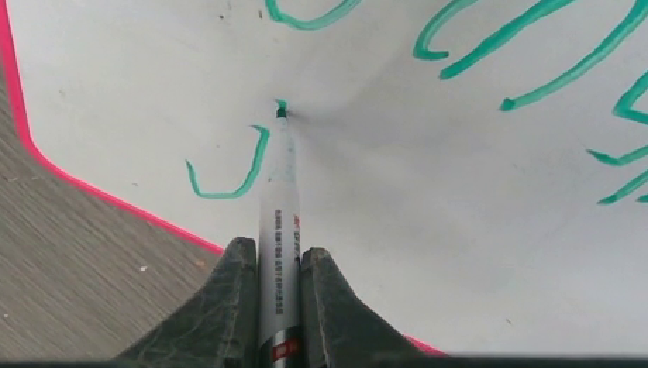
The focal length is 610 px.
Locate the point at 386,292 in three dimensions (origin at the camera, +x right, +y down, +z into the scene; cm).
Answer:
(2.6, 4.6, 25.9)

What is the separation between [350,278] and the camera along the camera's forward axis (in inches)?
10.21

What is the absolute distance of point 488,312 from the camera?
24.4cm

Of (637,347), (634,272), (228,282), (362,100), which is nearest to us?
(228,282)

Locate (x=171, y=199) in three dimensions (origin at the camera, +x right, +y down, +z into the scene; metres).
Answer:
(-0.065, 0.007, 0.257)

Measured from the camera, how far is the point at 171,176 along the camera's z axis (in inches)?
9.53

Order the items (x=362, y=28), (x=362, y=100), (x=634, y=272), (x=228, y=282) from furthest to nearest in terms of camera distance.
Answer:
(x=634, y=272) > (x=362, y=100) > (x=362, y=28) > (x=228, y=282)

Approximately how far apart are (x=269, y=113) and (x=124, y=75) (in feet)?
0.168

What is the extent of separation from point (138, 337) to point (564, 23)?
0.858 ft

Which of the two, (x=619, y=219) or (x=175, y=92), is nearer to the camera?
(x=619, y=219)

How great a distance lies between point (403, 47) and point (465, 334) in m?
0.157

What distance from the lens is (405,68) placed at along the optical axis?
15.7 centimetres

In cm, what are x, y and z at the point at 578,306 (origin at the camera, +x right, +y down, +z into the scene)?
(8.9, 4.3, 21.8)

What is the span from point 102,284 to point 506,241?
0.676 feet

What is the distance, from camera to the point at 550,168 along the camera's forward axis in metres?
0.169

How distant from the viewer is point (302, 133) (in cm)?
19.2

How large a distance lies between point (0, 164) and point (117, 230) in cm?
6.6

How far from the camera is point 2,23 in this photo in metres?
0.196

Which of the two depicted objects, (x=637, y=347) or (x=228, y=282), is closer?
(x=228, y=282)

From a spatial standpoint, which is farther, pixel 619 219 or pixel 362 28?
pixel 619 219

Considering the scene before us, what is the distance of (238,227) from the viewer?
257mm

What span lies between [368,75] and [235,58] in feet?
0.129

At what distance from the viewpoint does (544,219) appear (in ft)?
0.611
